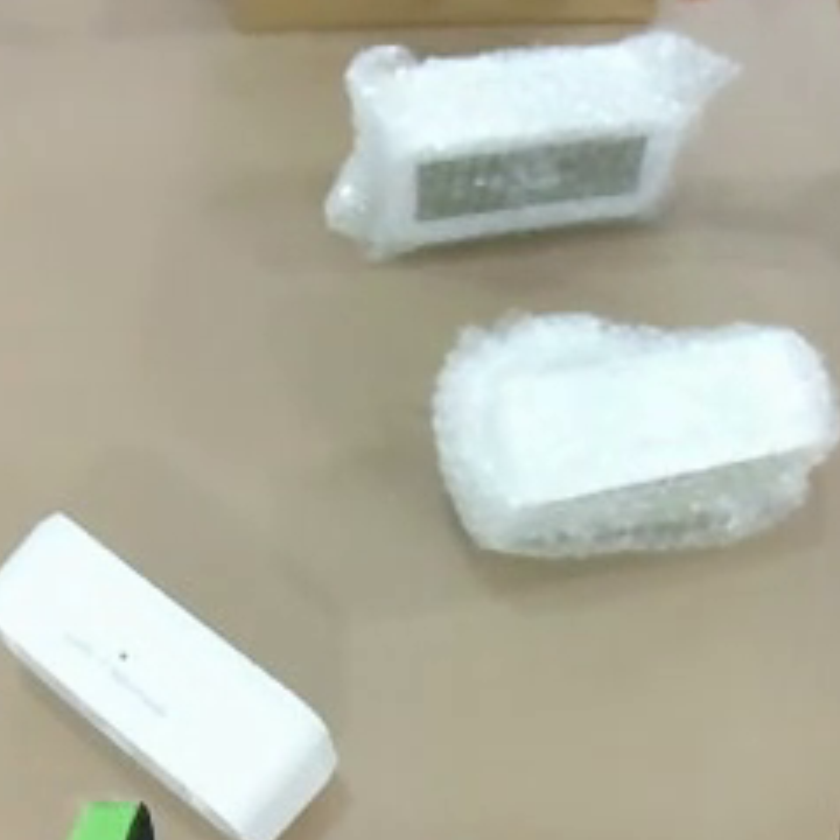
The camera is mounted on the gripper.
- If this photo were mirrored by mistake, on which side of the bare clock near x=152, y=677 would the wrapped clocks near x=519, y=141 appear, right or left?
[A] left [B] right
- A
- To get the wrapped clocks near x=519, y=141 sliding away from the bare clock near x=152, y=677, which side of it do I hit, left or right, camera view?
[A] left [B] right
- A
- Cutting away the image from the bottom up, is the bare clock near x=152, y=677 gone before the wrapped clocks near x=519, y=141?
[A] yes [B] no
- A
